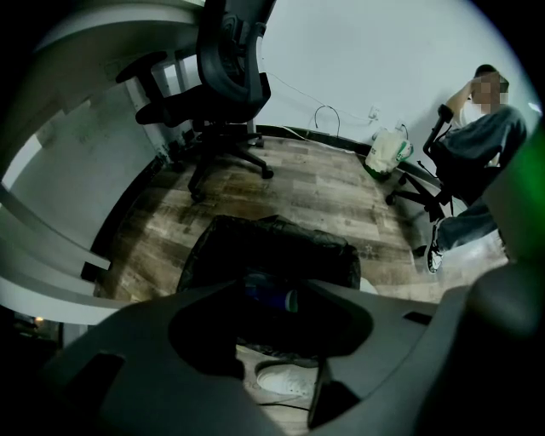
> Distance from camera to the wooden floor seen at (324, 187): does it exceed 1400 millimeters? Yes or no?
no
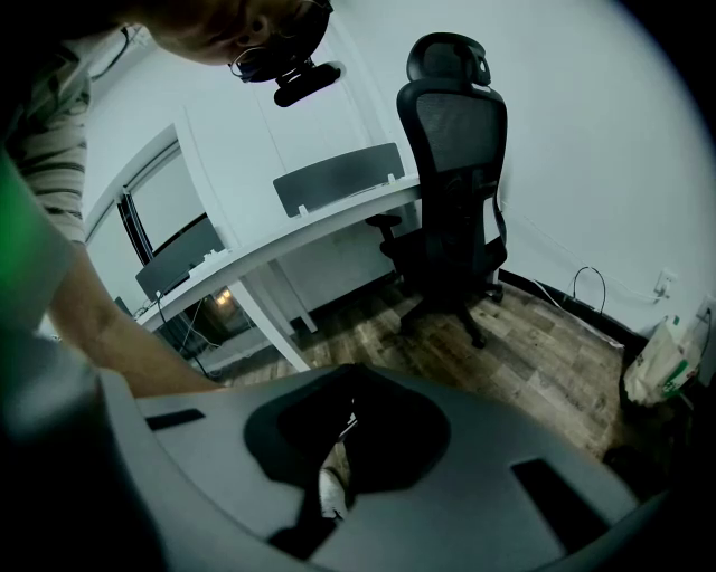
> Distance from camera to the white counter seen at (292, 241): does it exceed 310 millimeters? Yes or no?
yes
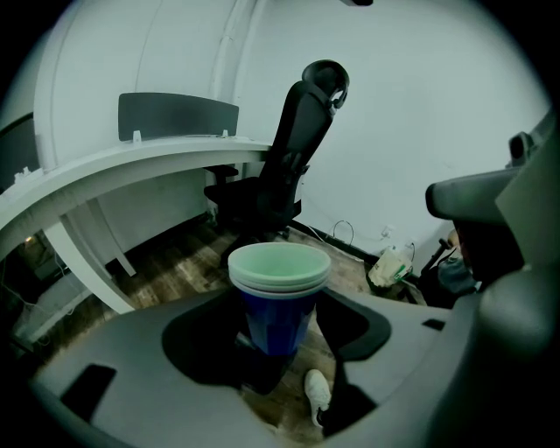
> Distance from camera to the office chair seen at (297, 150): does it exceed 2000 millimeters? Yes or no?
no
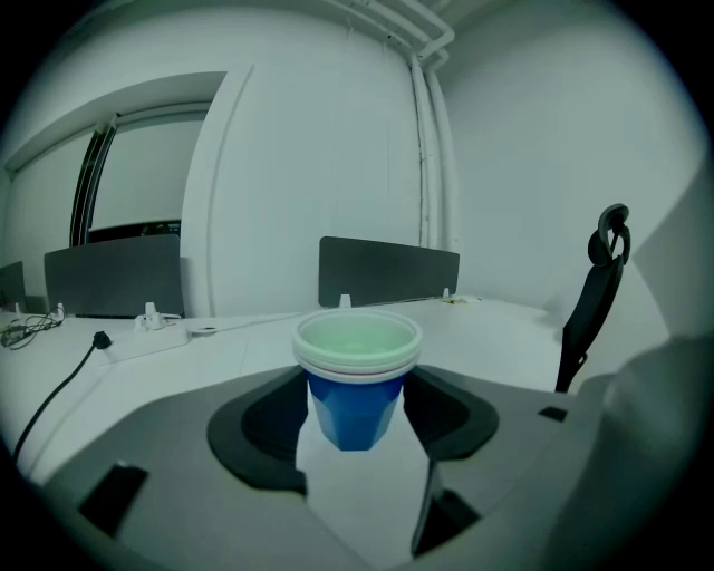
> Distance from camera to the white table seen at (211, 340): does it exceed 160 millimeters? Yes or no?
yes
